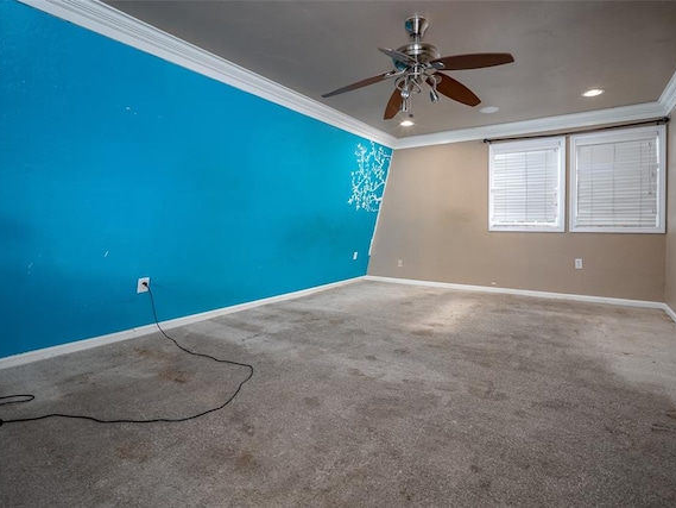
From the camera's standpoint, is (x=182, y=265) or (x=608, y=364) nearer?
(x=608, y=364)

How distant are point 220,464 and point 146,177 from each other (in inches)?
89.1

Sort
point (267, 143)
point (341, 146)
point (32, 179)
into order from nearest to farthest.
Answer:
point (32, 179) < point (267, 143) < point (341, 146)

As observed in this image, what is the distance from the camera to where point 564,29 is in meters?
2.59

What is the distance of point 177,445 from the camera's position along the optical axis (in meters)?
1.56

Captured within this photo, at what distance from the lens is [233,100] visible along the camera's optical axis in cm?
333

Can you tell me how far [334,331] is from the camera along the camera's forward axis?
3.31 metres

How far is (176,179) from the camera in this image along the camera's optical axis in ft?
9.96

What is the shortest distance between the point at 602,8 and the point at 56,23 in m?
3.42

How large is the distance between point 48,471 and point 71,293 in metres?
1.52

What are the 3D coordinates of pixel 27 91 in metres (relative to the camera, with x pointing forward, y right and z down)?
(2.13, -1.86, -0.97)

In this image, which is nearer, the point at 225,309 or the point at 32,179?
the point at 32,179

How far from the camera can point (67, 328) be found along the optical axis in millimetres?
2580

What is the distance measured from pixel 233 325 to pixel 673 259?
4.56 metres

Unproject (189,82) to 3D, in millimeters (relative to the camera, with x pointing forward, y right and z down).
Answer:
(2970, -1229, -1413)

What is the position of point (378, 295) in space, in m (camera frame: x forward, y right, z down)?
(5.00, 0.55, 0.57)

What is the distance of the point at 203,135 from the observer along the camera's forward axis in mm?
3161

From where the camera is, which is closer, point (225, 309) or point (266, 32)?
point (266, 32)

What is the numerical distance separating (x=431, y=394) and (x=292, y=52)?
272cm

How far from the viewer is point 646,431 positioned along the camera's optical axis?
5.66ft

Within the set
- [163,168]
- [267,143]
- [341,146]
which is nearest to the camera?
[163,168]

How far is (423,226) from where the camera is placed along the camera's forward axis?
19.3 ft

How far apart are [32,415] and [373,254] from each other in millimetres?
5140
